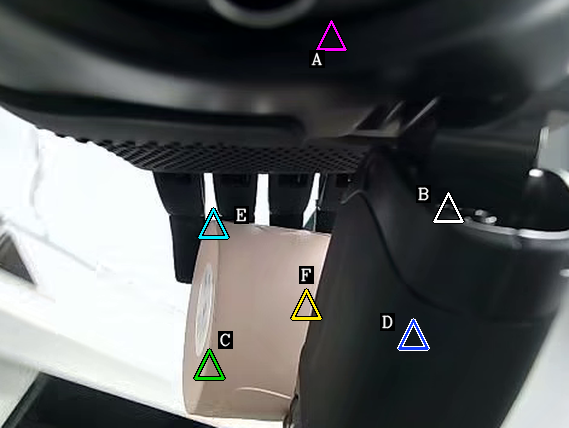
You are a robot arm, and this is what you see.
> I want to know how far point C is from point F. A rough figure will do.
0.04 meters
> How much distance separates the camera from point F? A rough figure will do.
0.13 meters
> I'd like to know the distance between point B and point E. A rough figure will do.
0.09 meters
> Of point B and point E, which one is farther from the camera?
point E
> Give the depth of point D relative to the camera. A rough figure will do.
0.06 meters
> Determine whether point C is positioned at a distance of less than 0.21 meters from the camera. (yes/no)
yes
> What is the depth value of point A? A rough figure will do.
0.05 meters
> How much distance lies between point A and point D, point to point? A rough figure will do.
0.05 meters
